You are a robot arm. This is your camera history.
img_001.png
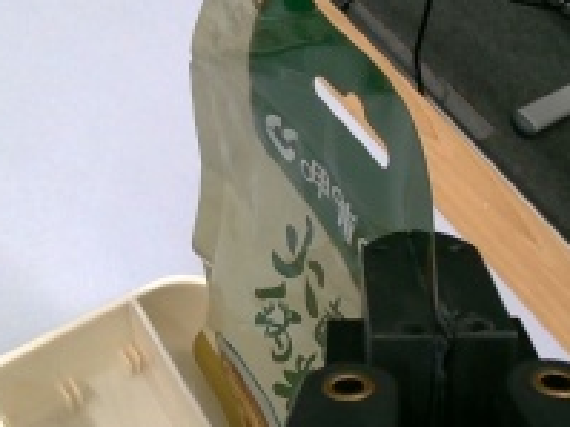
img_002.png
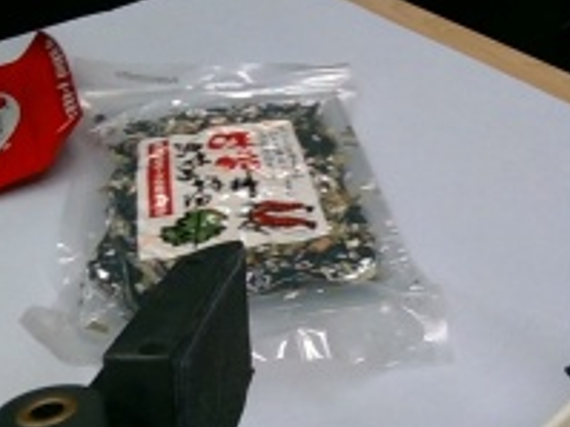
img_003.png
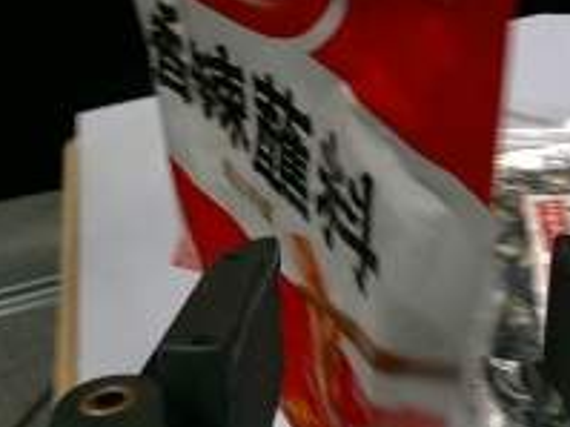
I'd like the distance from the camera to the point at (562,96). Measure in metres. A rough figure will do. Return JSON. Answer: {"estimate_m": 0.42}
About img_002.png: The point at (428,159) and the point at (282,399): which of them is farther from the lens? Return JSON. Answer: {"estimate": "point at (428,159)"}
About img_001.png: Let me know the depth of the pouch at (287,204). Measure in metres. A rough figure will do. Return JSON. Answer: {"estimate_m": 0.14}
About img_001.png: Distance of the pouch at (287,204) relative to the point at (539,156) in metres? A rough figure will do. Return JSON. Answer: {"estimate_m": 1.37}
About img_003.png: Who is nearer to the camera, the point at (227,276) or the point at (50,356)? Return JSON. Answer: {"estimate": "point at (227,276)"}
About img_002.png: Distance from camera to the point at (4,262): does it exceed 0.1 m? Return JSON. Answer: {"estimate": true}
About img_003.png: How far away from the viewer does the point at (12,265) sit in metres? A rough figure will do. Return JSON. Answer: {"estimate_m": 1.49}
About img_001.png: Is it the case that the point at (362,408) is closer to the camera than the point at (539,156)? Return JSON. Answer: {"estimate": true}
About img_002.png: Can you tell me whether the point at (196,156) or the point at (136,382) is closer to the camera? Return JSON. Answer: {"estimate": "point at (136,382)"}
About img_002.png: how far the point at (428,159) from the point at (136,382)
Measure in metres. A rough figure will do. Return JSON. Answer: {"estimate_m": 0.36}
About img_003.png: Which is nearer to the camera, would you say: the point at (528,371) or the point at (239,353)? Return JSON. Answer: {"estimate": "point at (239,353)"}
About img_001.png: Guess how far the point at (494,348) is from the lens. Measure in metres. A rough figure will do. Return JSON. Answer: {"estimate_m": 0.08}
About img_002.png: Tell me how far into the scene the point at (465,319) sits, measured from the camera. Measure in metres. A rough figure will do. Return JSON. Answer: {"estimate_m": 0.30}
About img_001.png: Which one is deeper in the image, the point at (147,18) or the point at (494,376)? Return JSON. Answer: {"estimate": "point at (147,18)"}
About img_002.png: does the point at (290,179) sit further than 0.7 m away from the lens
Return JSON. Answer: {"estimate": false}
